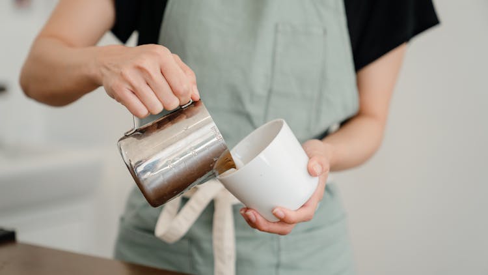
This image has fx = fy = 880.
Report the point-to-point distance between the stainless steel milk pitcher at [172, 152] and the white ceramic cup at [271, 170]. No need to be exact. -> Just about 105 mm.
Could you estimate how far the white ceramic cup at [271, 170] is from the camera? No need to be exact. -> That's 925 mm.
Depth to the stainless steel milk pitcher at [172, 152], please. No need to be exact. -> It's roughly 908 mm from the lens.
Tell me if point [233, 60] is beyond 2000 mm from the camera. (yes/no) -> No.
